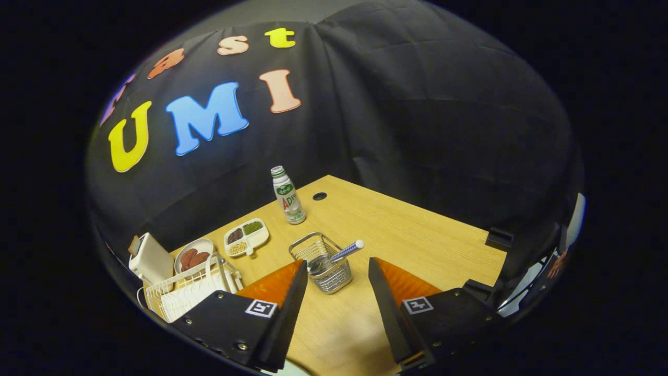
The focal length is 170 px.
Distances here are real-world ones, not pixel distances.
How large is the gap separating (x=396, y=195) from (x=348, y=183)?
33.8cm

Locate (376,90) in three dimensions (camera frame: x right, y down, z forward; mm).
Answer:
(182, -584, 669)

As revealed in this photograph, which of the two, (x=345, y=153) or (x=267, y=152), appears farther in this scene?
(x=345, y=153)

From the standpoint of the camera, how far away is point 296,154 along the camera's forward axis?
0.842 m

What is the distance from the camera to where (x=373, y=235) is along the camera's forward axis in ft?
1.334

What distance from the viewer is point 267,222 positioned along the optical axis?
0.551 m

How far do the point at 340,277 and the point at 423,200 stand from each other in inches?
27.04

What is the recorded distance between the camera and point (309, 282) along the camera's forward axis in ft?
1.008

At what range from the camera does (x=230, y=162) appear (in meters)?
0.642

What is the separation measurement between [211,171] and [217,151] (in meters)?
0.106

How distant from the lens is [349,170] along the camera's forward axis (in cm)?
103.7

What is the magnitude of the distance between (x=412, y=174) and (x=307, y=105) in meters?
0.685

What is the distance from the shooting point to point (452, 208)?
2.157 feet

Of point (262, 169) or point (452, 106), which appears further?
point (262, 169)

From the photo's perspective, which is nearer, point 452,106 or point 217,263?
point 217,263

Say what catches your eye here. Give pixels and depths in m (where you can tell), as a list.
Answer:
- bowl (193, 255)
- white box (151, 259)
- bottle (288, 196): 0.450 m
- wire basket (321, 261)
- white rack (182, 290)
- divided dish (246, 236): 0.459 m

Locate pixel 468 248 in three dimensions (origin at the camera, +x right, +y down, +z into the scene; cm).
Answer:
(27.8, 13.2, 26.8)

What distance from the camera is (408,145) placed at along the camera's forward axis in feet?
2.316
